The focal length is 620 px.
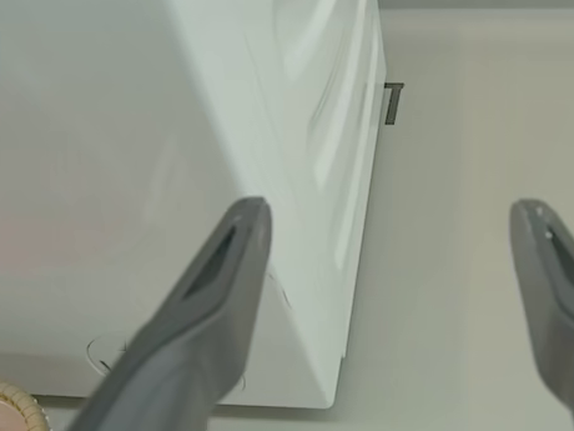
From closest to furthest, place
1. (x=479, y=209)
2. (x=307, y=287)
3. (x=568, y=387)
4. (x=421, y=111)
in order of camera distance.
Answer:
(x=568, y=387), (x=307, y=287), (x=479, y=209), (x=421, y=111)

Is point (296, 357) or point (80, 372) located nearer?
point (296, 357)

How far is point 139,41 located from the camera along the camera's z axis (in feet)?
0.735

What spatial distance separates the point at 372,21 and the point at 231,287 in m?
0.572

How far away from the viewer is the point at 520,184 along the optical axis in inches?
23.30

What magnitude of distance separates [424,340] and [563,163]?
0.818 ft

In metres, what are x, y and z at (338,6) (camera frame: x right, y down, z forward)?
(0.038, -0.158, 0.452)

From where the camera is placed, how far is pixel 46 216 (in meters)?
0.319

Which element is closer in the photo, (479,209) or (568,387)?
(568,387)

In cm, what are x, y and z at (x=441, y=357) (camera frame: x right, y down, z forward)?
(12.2, 11.3, 49.1)

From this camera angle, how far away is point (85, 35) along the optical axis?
226 millimetres

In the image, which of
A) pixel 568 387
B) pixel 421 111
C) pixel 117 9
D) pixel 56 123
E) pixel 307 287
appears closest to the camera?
pixel 568 387

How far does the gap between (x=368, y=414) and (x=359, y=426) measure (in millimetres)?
11

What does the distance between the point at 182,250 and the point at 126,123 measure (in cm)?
8.6

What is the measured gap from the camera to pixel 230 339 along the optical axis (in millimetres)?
81

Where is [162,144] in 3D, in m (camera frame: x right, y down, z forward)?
(-0.052, -0.030, 0.264)

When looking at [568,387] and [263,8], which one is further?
[263,8]

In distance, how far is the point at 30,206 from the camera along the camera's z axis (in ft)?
1.031

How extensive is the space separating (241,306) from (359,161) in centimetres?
47.6

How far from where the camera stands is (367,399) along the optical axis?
19.05 inches

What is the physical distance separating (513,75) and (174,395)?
0.724 meters

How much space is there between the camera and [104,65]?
9.28 inches

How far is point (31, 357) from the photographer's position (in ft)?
1.495
